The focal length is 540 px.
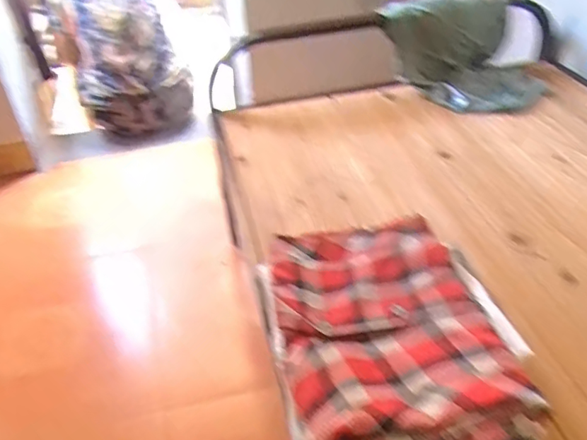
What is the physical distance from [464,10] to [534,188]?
47.4 centimetres

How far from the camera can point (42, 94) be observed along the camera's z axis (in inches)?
82.81

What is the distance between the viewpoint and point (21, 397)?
1.106 metres

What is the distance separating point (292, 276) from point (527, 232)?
1.305 ft

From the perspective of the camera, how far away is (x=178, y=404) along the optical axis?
1.071 meters

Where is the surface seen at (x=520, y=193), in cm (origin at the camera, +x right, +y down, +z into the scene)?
(36.2, -4.2, 87.6)

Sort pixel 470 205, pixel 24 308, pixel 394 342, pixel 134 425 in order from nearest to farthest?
pixel 394 342 → pixel 470 205 → pixel 134 425 → pixel 24 308

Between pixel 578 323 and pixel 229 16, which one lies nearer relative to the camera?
pixel 578 323

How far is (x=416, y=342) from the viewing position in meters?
0.542

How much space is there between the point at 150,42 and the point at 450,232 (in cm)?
145.1

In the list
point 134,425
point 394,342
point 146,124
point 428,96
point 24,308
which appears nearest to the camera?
point 394,342

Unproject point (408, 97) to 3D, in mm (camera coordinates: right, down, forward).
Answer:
(243, -261, 1161)

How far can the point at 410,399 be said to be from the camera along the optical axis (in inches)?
19.31

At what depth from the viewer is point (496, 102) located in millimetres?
1113

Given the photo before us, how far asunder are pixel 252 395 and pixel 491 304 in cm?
65.0

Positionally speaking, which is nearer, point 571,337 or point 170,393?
point 571,337

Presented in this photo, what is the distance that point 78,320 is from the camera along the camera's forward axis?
124.7 cm

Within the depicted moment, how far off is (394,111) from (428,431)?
0.764 meters

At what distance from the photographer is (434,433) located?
0.460 m

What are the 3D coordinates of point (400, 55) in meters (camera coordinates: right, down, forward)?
(0.234, -0.361, 1.201)

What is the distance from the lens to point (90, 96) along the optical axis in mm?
1890

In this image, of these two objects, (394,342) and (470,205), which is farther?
(470,205)

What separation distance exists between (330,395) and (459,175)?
54.5 centimetres
